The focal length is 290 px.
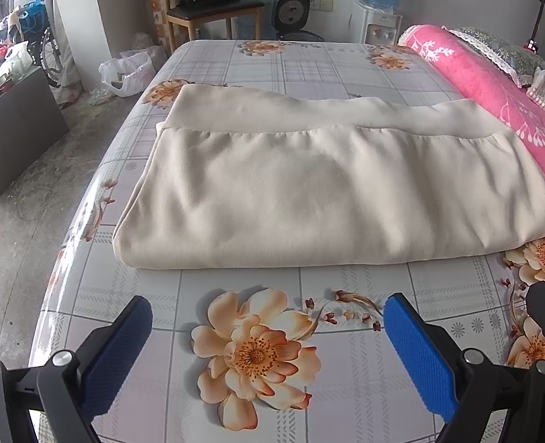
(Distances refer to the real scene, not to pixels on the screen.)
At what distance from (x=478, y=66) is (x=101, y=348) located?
2.504 feet

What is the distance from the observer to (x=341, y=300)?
21.9cm

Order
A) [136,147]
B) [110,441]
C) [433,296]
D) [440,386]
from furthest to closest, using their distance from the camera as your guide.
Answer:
[136,147]
[433,296]
[110,441]
[440,386]

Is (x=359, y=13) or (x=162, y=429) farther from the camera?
(x=359, y=13)

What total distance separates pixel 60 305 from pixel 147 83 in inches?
57.72

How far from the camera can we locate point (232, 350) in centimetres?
19.6

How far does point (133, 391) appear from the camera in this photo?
17.1 cm

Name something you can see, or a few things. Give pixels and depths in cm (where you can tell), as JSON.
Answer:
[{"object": "wooden chair", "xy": [211, 11], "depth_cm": 102.9}, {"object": "dark cabinet", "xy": [7, 135]}, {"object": "cream garment", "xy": [333, 196], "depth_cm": 24.3}, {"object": "rice cooker", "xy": [290, 12], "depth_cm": 139.1}]

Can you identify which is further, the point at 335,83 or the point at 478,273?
the point at 335,83

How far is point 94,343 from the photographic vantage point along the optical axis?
7.0cm

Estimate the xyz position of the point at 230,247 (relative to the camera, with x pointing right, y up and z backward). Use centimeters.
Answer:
(-3.3, -2.0, -22.6)

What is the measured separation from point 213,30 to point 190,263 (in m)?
1.891

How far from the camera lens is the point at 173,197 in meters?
0.258

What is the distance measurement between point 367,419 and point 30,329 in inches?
37.05

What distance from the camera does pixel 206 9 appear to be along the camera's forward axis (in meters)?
1.052

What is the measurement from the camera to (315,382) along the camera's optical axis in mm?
181

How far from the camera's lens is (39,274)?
0.724 meters

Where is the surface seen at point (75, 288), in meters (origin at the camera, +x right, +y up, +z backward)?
(-0.181, -0.062, -0.219)
